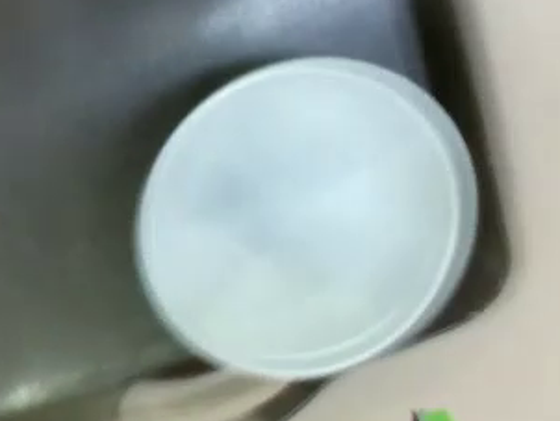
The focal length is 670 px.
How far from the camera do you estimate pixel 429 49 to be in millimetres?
285

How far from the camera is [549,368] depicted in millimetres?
363

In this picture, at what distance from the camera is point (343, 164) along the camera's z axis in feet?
0.940

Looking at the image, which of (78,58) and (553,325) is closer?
(78,58)

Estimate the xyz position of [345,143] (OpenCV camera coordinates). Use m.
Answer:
(0.028, -0.028, 0.284)

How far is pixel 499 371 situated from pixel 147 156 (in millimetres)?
223

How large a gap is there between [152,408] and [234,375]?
0.137ft

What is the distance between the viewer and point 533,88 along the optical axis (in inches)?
12.03

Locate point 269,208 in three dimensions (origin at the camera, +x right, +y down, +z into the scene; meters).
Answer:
(-0.004, -0.001, 0.286)

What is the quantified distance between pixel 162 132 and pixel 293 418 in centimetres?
15.6

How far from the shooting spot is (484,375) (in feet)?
1.149

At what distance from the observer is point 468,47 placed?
0.952 ft

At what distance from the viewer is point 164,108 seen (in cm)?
26.6

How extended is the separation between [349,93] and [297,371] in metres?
0.126

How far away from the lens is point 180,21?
10.07 inches

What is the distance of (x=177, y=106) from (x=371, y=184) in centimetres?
9.1

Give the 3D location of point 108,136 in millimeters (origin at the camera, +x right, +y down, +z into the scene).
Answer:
(-69, -30, 265)

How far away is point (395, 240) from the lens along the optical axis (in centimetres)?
30.2

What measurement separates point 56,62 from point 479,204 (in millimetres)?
202
